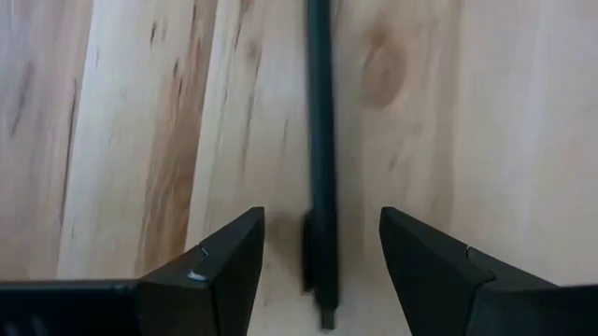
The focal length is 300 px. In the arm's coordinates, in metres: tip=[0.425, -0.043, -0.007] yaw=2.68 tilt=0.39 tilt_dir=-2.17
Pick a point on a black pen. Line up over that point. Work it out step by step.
Black pen: pixel (321, 168)
Where the gripper would land: (328, 222)
Gap right in the image ≈ -0.002 m
Gap up in the image ≈ 0.020 m
Image right, in the arm's axes = (cos(yaw), sin(yaw)) = (cos(2.68), sin(2.68)) = (-0.895, 0.445)
Image up, in the arm's axes = (-sin(yaw), cos(yaw)) = (-0.445, -0.895)
Move = gap right × image right + gap up × image up = -0.002 × (-0.895, 0.445) + 0.020 × (-0.445, -0.895) = (-0.007, -0.019) m
New position = tip + move = (0.425, -0.043) + (-0.007, -0.019) = (0.418, -0.062) m
Length of the move = √((-0.007)² + (-0.019)²) = 0.02025 m
Lined up before the move (within 0.02 m)? 0.02025 ≥ 0.02, so no
